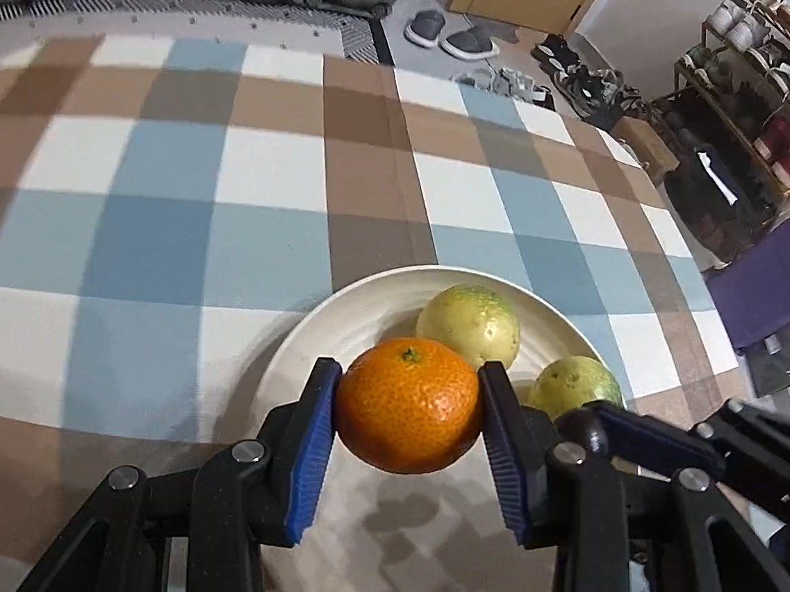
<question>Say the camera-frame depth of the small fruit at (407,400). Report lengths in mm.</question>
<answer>100 mm</answer>
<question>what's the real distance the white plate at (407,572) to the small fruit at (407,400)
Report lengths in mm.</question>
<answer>111 mm</answer>
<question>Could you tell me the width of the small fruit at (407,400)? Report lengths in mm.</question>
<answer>38 mm</answer>
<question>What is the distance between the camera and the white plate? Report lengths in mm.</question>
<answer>148 mm</answer>
